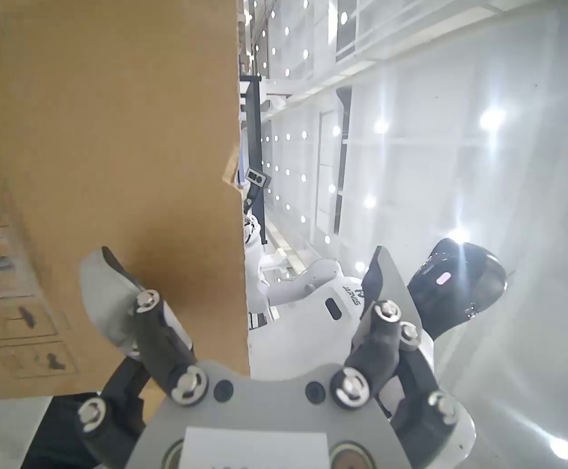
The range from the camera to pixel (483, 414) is 3.336 m.
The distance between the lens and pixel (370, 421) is 0.051 m.
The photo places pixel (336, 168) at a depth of 6.194 m.
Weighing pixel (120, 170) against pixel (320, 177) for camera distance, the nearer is pixel (120, 170).
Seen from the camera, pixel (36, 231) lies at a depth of 0.096 m.
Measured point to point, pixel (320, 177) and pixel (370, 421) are 6.960 m apart.
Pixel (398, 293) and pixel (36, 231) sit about 0.179 m from each other.
